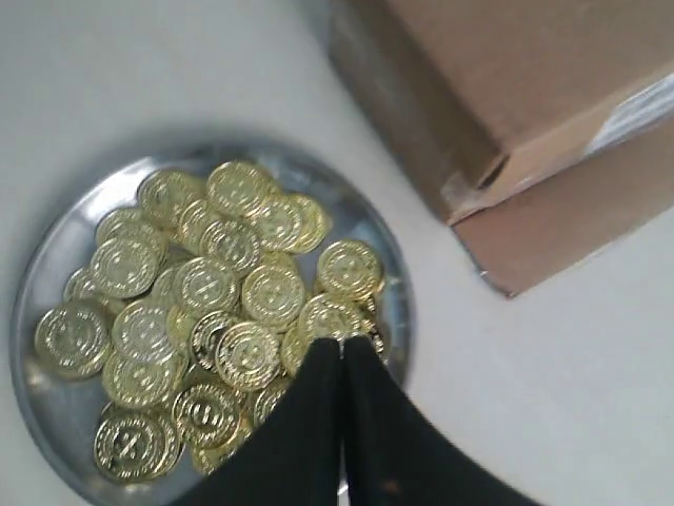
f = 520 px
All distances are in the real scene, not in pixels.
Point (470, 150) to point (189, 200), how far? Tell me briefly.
Best guess: 0.155m.
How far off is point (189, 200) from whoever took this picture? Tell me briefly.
Roughly 0.288m from the viewpoint.
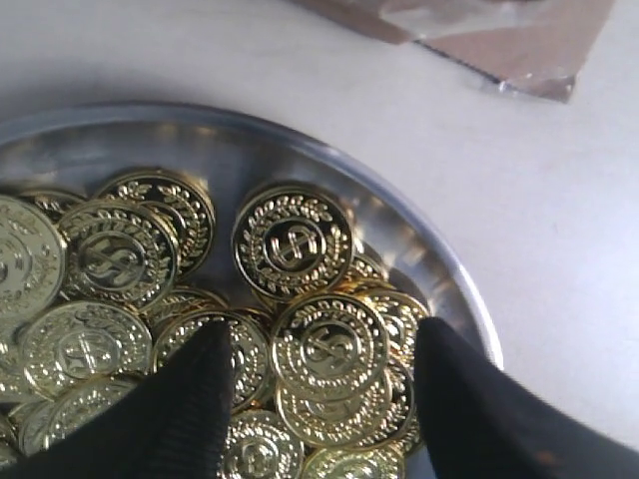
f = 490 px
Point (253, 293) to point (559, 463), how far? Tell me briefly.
Best guess: 0.096m.
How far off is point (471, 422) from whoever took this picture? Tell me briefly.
Roughly 0.082m from the viewpoint.
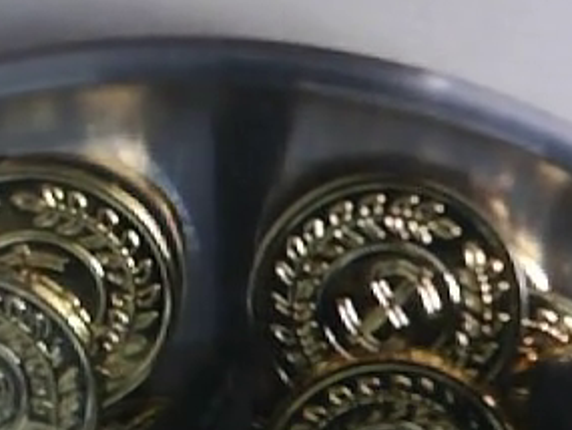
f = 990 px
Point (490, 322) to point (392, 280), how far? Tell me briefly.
Best guess: 0.014m.
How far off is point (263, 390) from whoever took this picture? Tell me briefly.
Roughly 0.129m from the viewpoint.
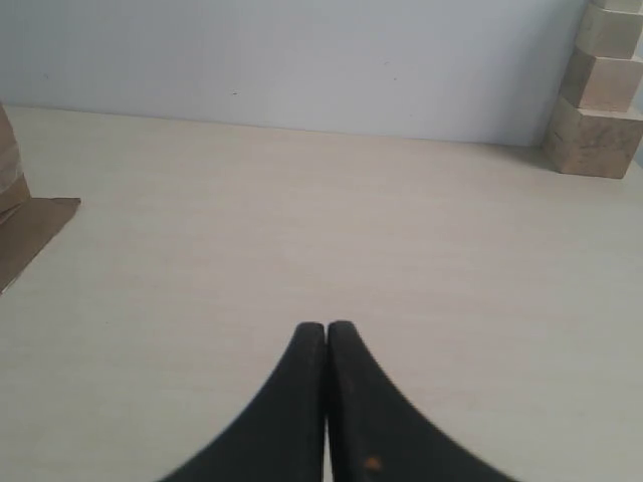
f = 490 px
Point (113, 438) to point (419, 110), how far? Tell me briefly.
Best guess: 0.528m.
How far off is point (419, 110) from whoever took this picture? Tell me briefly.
Roughly 0.662m from the viewpoint.
